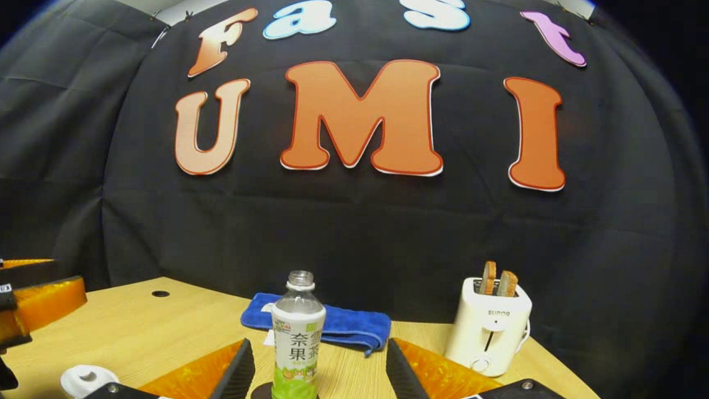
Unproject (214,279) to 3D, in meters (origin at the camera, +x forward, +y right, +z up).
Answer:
(0.603, -0.375, -0.239)

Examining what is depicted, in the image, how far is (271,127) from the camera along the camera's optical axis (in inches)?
22.62

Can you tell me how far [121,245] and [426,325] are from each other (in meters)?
0.945

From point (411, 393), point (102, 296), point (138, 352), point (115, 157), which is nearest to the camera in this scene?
point (411, 393)

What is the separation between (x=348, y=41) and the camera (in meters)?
0.555

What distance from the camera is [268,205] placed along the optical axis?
22.85 inches

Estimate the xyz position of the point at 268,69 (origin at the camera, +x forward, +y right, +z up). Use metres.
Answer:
(0.586, -0.206, 0.395)

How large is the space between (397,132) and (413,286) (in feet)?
1.223

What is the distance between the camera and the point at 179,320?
1.361 feet

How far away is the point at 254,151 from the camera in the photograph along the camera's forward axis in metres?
0.581

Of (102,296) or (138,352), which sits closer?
(138,352)

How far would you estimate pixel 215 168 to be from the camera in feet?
1.966

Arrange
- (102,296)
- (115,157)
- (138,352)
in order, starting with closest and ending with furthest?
1. (138,352)
2. (102,296)
3. (115,157)

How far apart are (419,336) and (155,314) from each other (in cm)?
60.1

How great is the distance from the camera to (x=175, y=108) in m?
0.634

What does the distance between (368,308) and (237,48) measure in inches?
35.24

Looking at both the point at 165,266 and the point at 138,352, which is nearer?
the point at 138,352

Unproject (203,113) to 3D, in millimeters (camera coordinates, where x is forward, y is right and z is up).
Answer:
(618, -409, 290)

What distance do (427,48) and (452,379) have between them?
67.6 centimetres

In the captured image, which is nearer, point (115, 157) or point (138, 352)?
point (138, 352)

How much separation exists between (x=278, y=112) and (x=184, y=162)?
31.8 cm

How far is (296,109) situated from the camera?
563 millimetres

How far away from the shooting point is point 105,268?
1.803 ft
